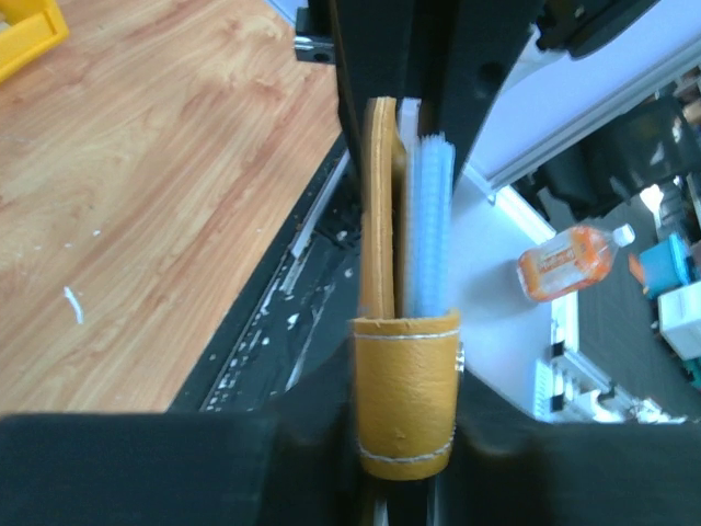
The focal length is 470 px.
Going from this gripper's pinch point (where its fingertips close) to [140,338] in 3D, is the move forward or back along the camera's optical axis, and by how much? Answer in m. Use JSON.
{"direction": "forward", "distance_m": 0.292}

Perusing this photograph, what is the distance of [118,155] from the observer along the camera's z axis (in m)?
0.500

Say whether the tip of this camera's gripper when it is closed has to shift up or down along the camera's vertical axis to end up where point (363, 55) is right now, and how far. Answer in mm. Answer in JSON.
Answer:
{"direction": "up", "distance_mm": 73}

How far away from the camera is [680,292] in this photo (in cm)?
326.9

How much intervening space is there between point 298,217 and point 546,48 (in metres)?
0.342

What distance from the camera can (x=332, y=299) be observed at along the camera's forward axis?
58.2 centimetres

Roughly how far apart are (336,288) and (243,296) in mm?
122

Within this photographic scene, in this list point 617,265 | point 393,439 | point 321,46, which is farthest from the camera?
point 617,265

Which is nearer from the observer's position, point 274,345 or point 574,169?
point 274,345

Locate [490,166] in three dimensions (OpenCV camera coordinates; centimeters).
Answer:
(28.0, -19.4, 92.3)

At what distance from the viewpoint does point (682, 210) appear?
4.311 m

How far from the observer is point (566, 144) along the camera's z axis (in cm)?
82.5

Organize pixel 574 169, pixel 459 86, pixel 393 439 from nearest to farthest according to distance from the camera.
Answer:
pixel 393 439, pixel 459 86, pixel 574 169

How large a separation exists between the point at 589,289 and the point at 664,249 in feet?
4.260

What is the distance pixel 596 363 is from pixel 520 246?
83.15 inches

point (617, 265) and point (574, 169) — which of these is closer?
point (574, 169)

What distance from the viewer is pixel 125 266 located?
1.503ft

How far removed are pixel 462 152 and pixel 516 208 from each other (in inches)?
34.96

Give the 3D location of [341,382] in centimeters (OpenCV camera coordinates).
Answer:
(-0.2, 2.3, 9.2)

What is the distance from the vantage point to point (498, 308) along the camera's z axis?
78.7 centimetres

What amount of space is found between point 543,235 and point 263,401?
2.477ft

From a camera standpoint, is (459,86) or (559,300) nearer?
(459,86)

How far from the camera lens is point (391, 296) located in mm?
88

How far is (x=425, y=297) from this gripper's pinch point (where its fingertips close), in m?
0.062

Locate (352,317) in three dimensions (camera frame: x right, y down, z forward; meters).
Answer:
(0.004, 0.067, 0.587)

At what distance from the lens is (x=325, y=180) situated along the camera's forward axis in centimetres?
66.5

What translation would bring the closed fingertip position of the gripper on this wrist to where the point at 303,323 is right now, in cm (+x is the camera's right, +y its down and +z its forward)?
(-6.7, 4.9, 39.7)
